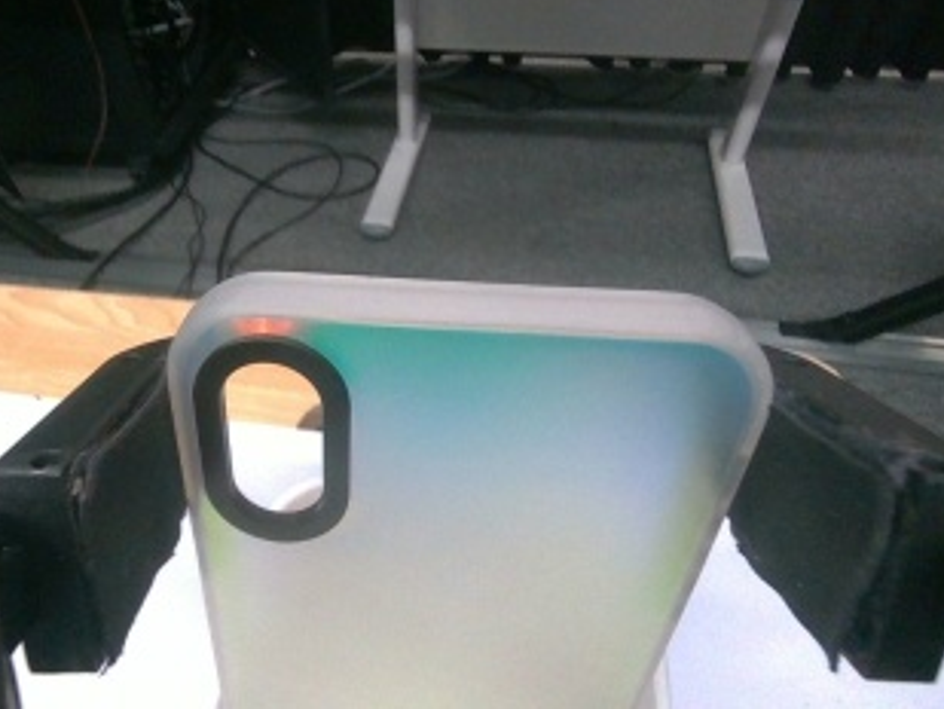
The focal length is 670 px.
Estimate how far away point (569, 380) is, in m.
0.071
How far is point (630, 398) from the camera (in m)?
0.072
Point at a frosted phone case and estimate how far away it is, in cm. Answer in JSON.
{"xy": [545, 411], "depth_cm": 7.3}
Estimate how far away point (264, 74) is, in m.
1.985
